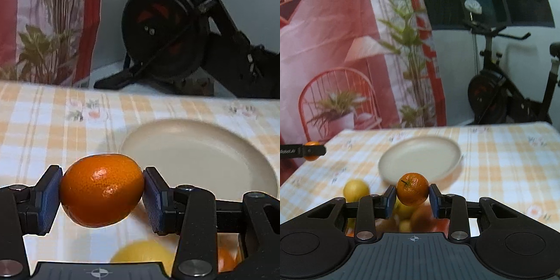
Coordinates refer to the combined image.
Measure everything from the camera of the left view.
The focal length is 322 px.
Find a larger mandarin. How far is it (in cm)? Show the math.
Location: (102, 190)
Edges: (102, 154), (102, 227)
Apparent span = 227 − 154 = 73 px
Actual span ≈ 3.2 cm
Depth = focal length × actual span ÷ apparent span = 322 × 3.2 ÷ 73 = 14.1 cm
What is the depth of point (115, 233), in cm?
28.9
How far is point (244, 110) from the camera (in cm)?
52.7
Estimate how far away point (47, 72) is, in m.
0.968
